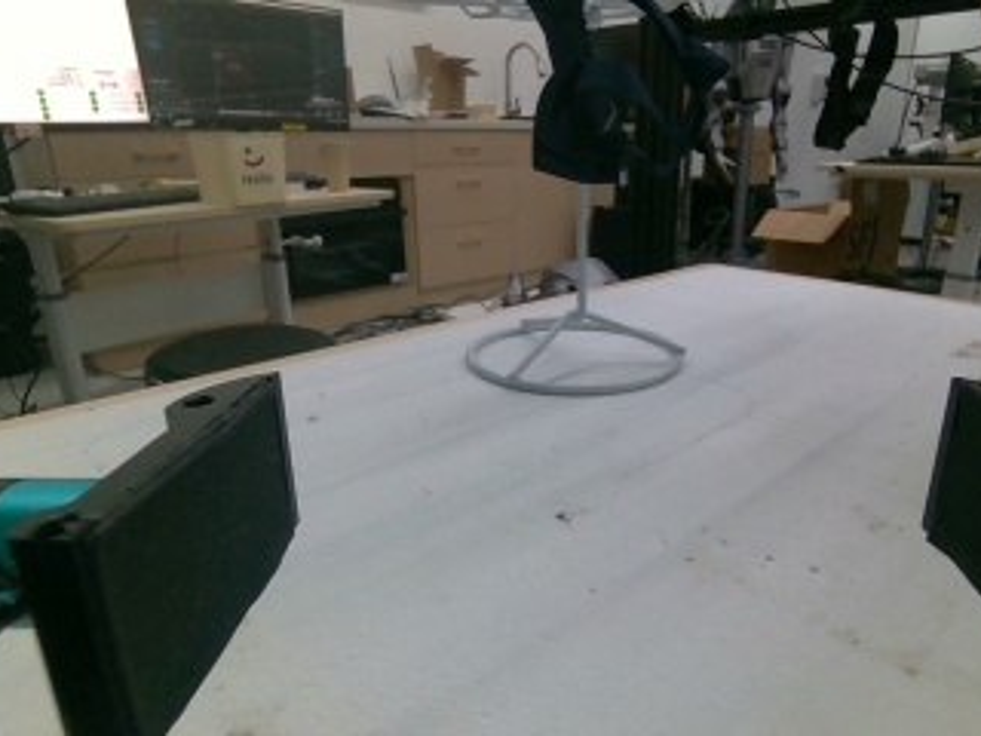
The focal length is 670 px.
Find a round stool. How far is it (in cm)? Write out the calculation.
Position in the image: (225, 348)
Endpoints: (145, 365), (310, 329)
Span in pixels = sqrt((310 - 145)^2 + (365 - 329)^2) = 169 px
Real span: about 28.5 cm
Depth = focal length * real span / span in pixels = 670 * 28.5 / 169 = 113.0 cm
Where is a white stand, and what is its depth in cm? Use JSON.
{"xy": [577, 320], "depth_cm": 47.8}
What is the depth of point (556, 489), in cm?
26.9
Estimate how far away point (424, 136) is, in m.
2.776
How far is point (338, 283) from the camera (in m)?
2.757
